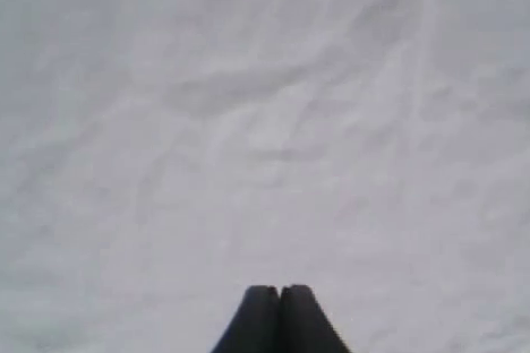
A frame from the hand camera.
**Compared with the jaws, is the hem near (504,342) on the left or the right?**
right

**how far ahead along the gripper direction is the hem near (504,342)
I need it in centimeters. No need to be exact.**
16 cm

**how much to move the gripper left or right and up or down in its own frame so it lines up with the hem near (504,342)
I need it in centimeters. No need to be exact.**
right 13 cm / down 12 cm

